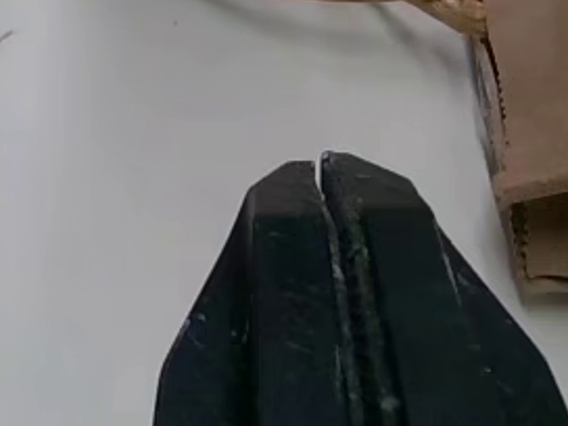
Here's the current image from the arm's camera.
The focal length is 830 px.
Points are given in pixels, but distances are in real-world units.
The distance separating the spot at pixel [46, 76] and the spot at pixel [65, 379] is roughly 7.6 cm.
The camera sees the spot at pixel [487, 218] at a depth of 18.5 cm.
The camera depth at the spot at pixel [65, 379] is 15.7 cm.
The camera depth at the spot at pixel [364, 128] is 19.5 cm.
The picture puts the spot at pixel [46, 76] at a depth of 19.5 cm.
Of the spot at pixel [30, 287] and the spot at pixel [454, 285], the shallower in depth is the spot at pixel [454, 285].
The spot at pixel [295, 345] lies at roughly 6.6 cm from the camera.
